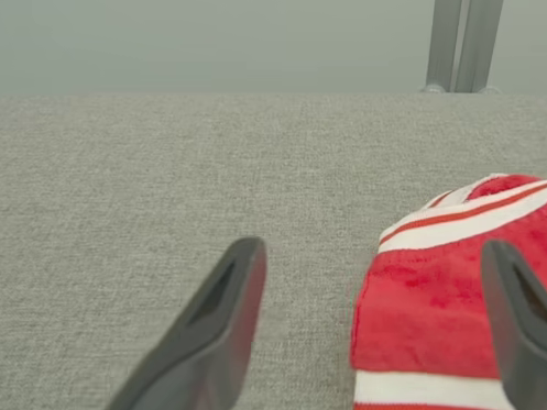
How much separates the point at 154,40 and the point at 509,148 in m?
0.49

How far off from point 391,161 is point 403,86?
427mm

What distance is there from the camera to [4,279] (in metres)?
0.22

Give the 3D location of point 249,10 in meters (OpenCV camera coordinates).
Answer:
(-0.025, -0.222, 0.630)

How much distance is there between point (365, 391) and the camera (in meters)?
0.15

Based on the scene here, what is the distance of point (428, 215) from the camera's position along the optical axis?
196 mm

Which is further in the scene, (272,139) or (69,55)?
(69,55)

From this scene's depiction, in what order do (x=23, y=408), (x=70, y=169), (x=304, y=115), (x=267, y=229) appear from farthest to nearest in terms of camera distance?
(x=304, y=115) > (x=70, y=169) > (x=267, y=229) > (x=23, y=408)

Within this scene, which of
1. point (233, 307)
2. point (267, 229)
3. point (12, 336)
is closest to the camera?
point (233, 307)

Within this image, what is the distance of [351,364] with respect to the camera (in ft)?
0.56

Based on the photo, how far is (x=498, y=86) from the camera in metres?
0.65

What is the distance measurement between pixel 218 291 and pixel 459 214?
0.12 m

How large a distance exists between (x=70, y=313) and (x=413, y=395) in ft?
0.41

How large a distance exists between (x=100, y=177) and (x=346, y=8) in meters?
0.44

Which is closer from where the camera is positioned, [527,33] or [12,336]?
[12,336]

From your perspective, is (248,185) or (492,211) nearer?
(492,211)

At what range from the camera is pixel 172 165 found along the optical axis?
0.28 metres

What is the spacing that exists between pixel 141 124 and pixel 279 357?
7.67 inches

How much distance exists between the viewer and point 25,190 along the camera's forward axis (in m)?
0.27

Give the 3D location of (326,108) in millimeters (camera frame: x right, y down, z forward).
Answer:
(34, -61, 339)

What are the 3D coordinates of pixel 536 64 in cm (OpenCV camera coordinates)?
(32.2, -17.4, 62.5)

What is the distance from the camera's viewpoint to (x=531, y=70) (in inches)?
24.82

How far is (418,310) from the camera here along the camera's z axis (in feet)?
0.53
